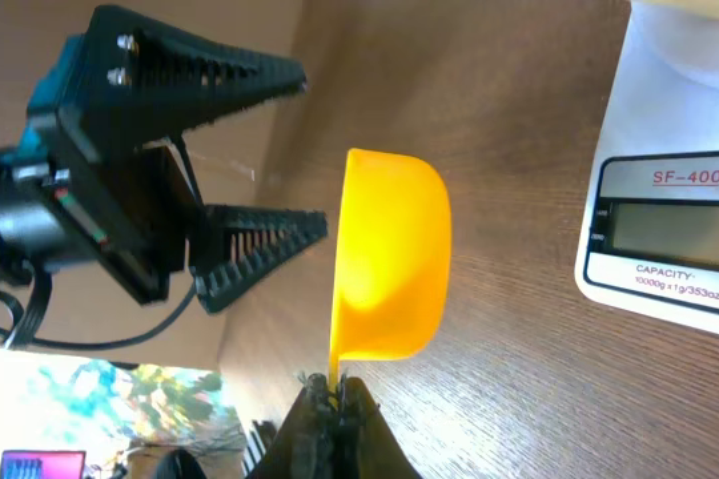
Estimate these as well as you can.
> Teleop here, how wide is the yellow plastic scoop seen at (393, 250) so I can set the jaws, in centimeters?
Roughly 3 centimeters
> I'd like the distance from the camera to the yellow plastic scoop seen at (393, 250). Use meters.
Roughly 0.11 meters
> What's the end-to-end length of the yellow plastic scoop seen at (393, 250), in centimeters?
Roughly 5 centimeters
